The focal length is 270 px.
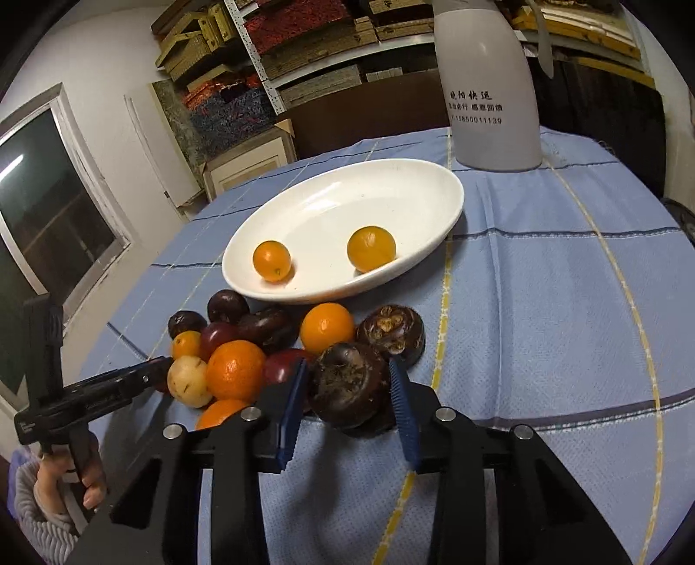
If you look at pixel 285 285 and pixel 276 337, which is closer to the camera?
pixel 276 337

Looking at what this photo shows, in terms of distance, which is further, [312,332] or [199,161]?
[199,161]

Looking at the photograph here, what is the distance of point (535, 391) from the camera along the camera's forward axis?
0.375ft

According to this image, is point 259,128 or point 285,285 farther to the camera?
point 259,128

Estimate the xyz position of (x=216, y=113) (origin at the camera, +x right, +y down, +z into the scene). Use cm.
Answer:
(-76.9, -105.5, 113.1)

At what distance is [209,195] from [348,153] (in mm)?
1187

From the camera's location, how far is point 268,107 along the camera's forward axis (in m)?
1.077

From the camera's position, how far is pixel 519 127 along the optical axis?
236 millimetres

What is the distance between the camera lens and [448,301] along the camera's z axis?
18.0 cm

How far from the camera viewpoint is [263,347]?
18.0 centimetres

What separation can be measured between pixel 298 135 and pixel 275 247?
111.4 cm

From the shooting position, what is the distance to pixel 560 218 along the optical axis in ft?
0.637

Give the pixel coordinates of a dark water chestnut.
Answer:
(350,387)

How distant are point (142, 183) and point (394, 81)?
52.21 inches

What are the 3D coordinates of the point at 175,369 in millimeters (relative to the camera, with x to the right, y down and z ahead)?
(-130, 54, 164)

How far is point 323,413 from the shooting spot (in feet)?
0.372

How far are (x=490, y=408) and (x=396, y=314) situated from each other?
3.10 inches

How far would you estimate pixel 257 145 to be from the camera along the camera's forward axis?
112.2 centimetres
